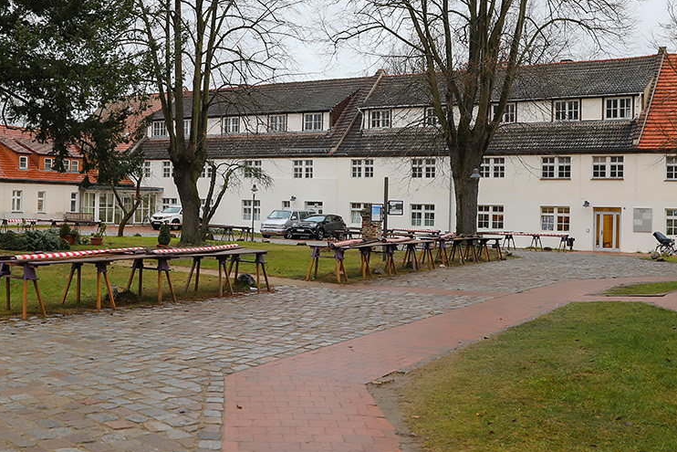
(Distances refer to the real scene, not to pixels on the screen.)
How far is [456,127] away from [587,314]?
19261 mm

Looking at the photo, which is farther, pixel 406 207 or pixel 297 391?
pixel 406 207

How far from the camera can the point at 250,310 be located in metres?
12.8

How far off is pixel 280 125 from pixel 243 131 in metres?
3.34

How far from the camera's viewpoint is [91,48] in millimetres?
16299

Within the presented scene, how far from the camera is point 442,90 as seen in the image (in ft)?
114

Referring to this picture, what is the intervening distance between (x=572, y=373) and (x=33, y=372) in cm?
522

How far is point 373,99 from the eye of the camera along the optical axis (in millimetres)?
49119

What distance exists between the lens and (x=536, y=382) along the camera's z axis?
7458 mm

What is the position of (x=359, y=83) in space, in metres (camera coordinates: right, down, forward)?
(1.35, -9.60, 51.47)

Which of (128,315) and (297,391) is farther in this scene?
(128,315)

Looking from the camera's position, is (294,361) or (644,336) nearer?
(294,361)

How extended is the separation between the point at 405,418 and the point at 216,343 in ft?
11.9

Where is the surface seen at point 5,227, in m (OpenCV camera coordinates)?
(-16.87, 0.13, 36.57)

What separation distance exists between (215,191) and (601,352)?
147ft

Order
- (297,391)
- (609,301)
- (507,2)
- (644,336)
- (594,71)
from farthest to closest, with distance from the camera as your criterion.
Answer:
(594,71)
(507,2)
(609,301)
(644,336)
(297,391)

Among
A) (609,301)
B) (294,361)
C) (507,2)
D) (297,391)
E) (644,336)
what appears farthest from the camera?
(507,2)

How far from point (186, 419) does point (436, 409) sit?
6.89ft

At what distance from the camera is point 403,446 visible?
561cm

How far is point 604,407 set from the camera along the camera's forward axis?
6.44m

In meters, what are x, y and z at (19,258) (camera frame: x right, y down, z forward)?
(-4.62, 0.49, 10.52)

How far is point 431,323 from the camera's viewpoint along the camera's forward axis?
12.0m

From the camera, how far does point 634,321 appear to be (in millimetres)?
11667
